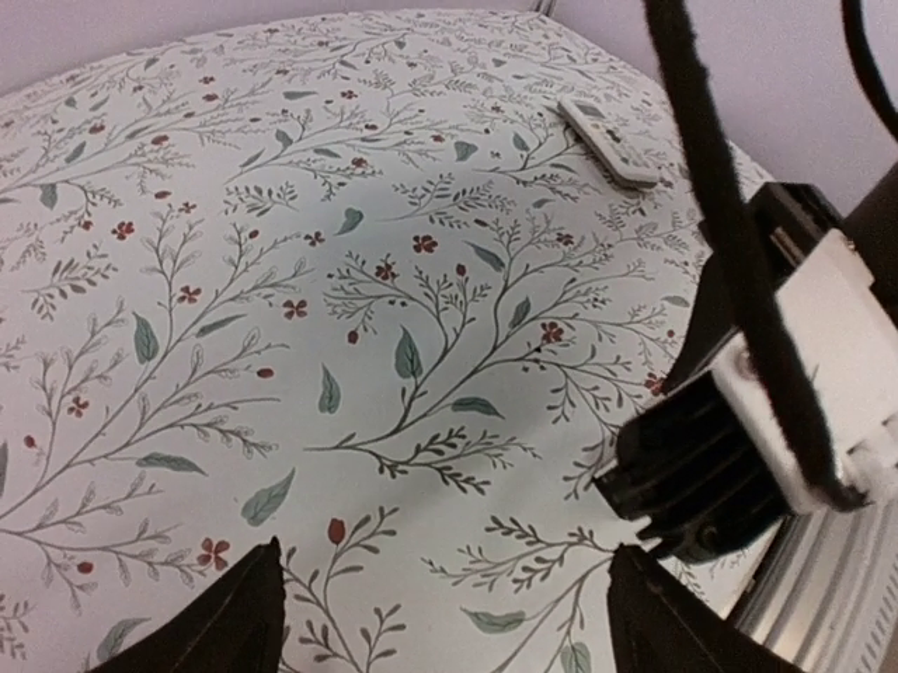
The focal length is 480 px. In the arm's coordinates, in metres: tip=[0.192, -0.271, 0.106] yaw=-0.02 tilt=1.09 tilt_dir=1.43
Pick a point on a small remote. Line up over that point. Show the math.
Small remote: at (594, 126)
Spot straight below the gripper: (389, 600)
Gap right in the image ≈ 0.157 m
Gap up in the image ≈ 0.381 m
Image right, in the arm's axes = (cos(yaw), sin(yaw)) = (cos(-0.02), sin(-0.02)) = (1.000, -0.020)
Image up, in the arm's axes = (-sin(yaw), cos(yaw)) = (0.020, 1.000)
Move = gap right × image right + gap up × image up = 0.157 × (1.000, -0.020) + 0.381 × (0.020, 1.000) = (0.165, 0.378) m
Target = tip + move = (0.192, -0.271) + (0.165, 0.378) = (0.357, 0.107) m
Distance to move = √(0.165² + 0.378²) = 0.412 m
Lined up before the move (within 0.02 m)? 0.412 ≥ 0.02, so no
